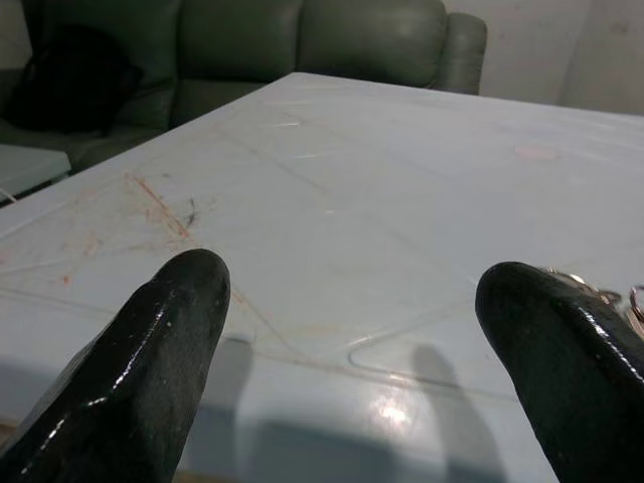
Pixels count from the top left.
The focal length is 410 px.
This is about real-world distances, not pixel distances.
1. How far is the spot at pixel x=409, y=177 to the spot at pixel x=598, y=310?
29.8 cm
2. Give me the depth of the spot at pixel x=168, y=273.
8.5 cm
3. Which is closer to the camera if you compare the spot at pixel x=466, y=374 and the spot at pixel x=598, y=310?
the spot at pixel x=598, y=310
4. depth from camera for the spot at pixel x=574, y=391
6.9 cm
5. Estimate the true distance between the spot at pixel x=510, y=181 and the spot at pixel x=168, y=273.
35.8 cm
6. What's the range from the camera to the spot at pixel x=510, y=181?
37.4 cm
